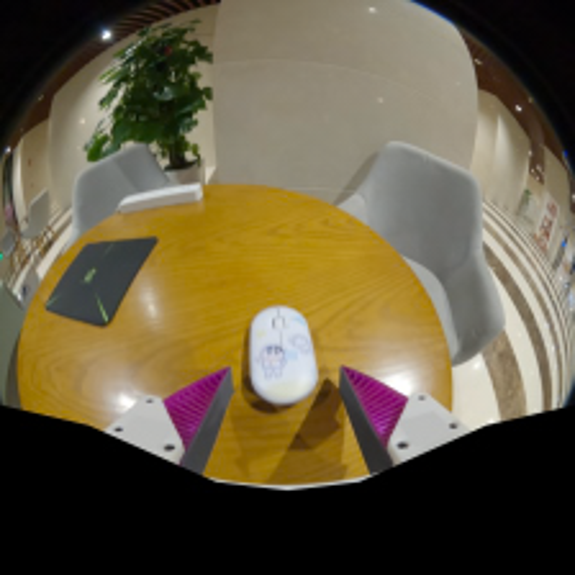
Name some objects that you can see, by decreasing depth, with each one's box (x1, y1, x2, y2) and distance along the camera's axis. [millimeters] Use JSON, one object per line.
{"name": "gray chair", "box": [339, 141, 506, 365], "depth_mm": 762}
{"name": "white box", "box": [118, 185, 203, 213], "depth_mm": 441}
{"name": "white computer mouse", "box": [249, 305, 318, 406], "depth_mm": 201}

